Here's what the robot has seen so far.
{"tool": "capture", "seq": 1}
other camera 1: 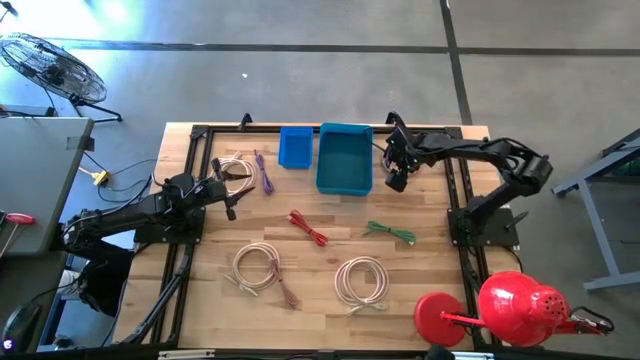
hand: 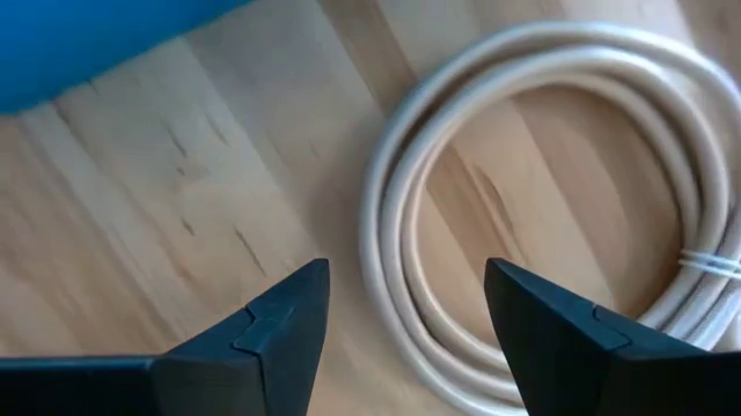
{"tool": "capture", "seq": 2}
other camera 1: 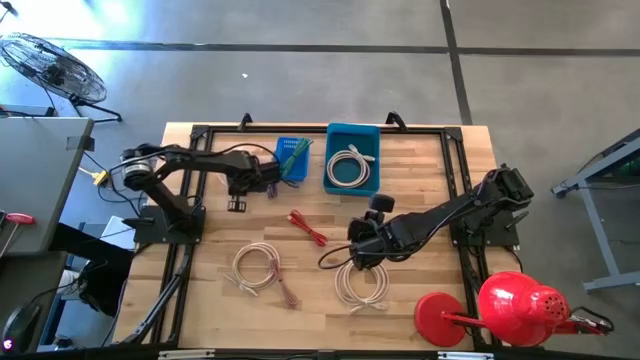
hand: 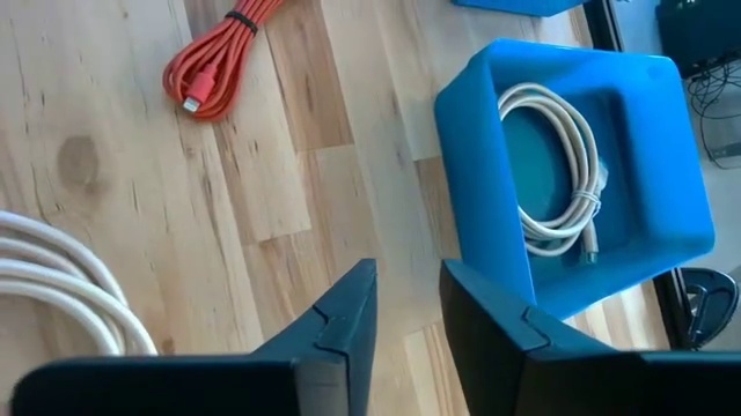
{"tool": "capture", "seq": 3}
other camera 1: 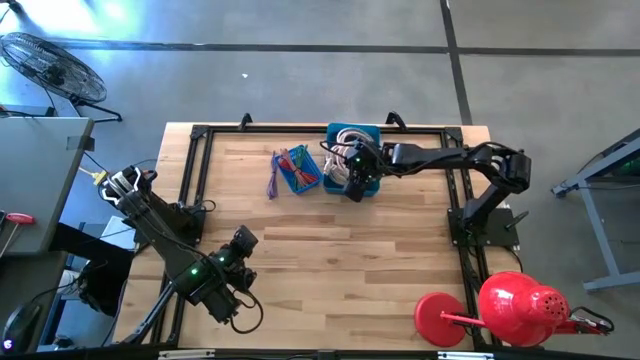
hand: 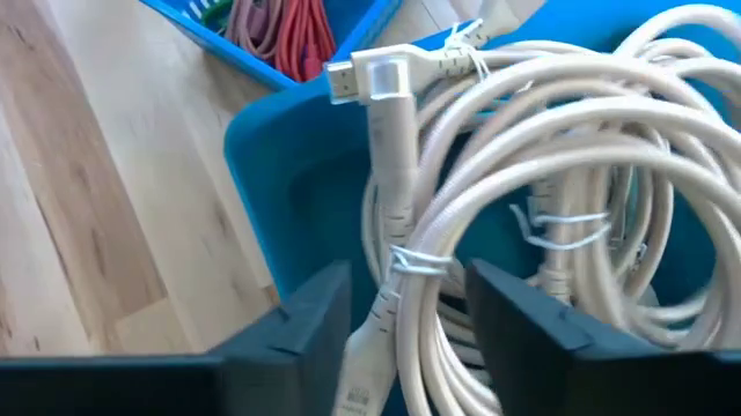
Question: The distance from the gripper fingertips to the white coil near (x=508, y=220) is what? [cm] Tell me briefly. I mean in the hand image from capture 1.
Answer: About 4.7 cm.

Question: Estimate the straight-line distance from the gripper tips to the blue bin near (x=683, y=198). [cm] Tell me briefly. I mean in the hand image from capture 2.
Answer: That's about 37.5 cm.

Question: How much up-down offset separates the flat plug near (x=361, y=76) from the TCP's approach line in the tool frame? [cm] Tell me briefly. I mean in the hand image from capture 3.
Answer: Offset is 5.2 cm up.

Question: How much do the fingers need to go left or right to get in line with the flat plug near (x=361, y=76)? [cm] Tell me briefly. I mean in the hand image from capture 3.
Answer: Best guess: 1.7 cm to the left.

